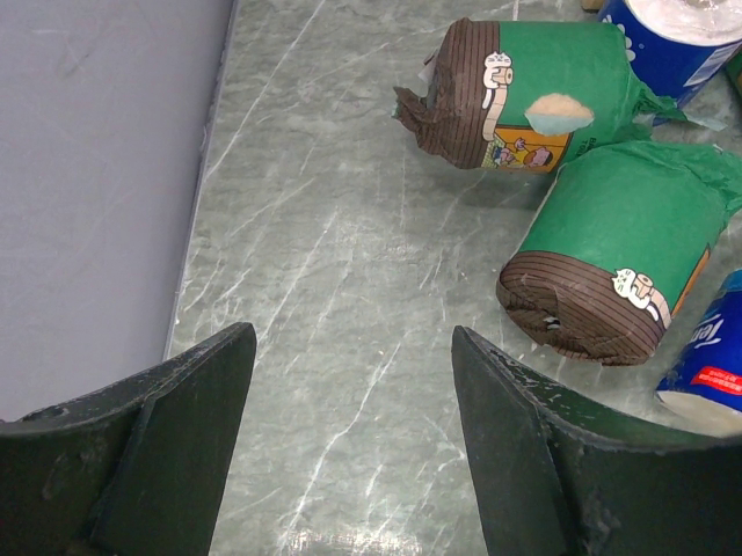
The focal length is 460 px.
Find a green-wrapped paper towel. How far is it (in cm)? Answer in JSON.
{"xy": [632, 217], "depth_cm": 28.7}
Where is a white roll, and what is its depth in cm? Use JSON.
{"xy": [691, 22], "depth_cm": 30.9}
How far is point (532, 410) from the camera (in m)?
0.083
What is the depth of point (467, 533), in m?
0.351
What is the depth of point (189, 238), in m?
0.423
